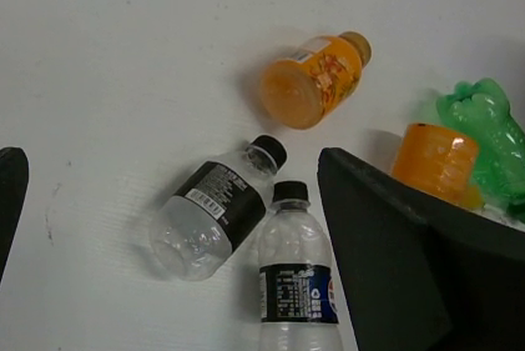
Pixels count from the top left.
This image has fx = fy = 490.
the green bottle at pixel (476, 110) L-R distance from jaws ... 0.28 m right
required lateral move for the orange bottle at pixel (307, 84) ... right
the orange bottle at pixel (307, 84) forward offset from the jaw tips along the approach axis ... 0.17 m
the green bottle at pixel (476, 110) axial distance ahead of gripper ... 0.20 m
